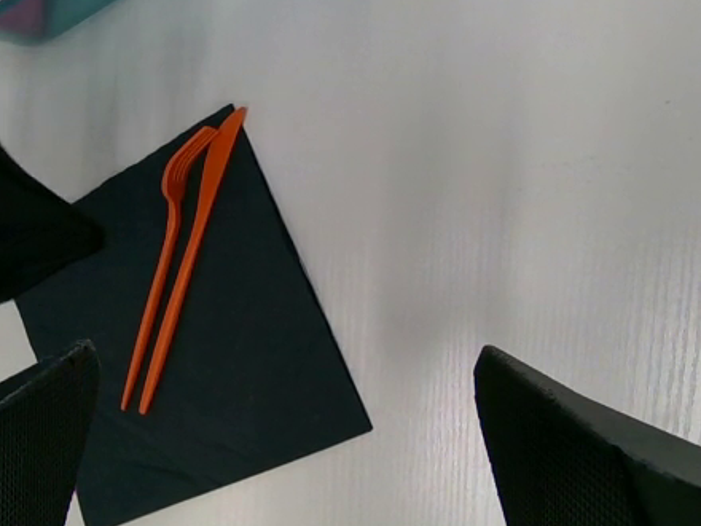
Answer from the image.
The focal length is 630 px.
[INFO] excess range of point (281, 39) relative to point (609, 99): 4.9 cm
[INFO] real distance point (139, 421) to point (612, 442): 32.9 cm
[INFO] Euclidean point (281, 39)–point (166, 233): 12.8 cm
